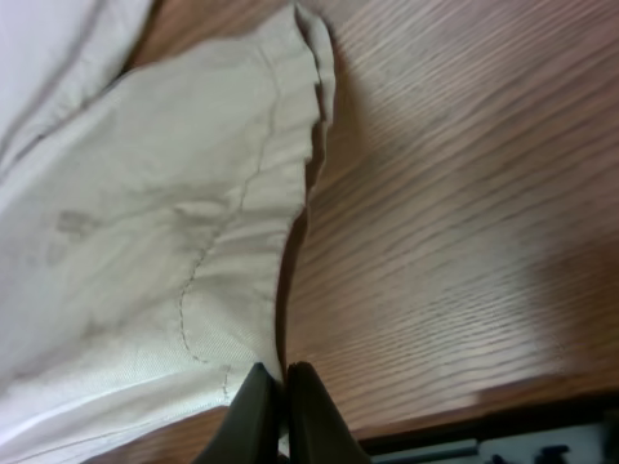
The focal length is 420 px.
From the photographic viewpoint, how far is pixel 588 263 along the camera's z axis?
0.832ft

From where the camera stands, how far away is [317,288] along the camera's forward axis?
31.3 centimetres

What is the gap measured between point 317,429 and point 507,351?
263 mm

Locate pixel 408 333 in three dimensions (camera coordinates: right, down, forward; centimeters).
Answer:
(6.9, 7.2, 30.3)

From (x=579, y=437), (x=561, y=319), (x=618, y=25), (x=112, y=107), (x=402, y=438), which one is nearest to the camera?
(x=618, y=25)

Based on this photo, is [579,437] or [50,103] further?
[50,103]

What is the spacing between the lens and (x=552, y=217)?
0.824ft

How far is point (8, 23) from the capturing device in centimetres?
29.5

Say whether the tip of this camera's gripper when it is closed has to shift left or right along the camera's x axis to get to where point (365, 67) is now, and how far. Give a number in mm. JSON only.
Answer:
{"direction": "right", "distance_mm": 40}

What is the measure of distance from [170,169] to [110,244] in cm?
8.2

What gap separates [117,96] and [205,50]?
0.255 feet

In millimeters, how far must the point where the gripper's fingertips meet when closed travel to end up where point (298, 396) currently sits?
22

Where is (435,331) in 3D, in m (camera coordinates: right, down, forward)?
(0.087, 0.069, 0.297)

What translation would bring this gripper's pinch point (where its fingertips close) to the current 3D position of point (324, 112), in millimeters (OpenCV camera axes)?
(15, -109, 169)

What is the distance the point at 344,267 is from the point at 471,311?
88 mm

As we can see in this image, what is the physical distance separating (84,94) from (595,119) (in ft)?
1.099

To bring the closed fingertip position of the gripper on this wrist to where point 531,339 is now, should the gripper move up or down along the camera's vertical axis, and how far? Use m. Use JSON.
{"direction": "down", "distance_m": 0.035}

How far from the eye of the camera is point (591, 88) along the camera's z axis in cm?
22.6

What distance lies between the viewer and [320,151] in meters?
0.274

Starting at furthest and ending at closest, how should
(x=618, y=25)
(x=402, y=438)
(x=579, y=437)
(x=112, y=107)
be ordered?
(x=402, y=438) → (x=112, y=107) → (x=579, y=437) → (x=618, y=25)

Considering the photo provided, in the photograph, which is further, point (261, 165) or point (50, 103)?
point (50, 103)

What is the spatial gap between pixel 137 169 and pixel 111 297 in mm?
102

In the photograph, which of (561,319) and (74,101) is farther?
(74,101)

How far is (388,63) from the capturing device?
249 mm

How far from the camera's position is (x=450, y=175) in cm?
26.0

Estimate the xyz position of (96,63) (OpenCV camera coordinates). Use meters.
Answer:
(-0.158, -0.125, 0.297)

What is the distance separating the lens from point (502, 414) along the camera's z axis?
285mm
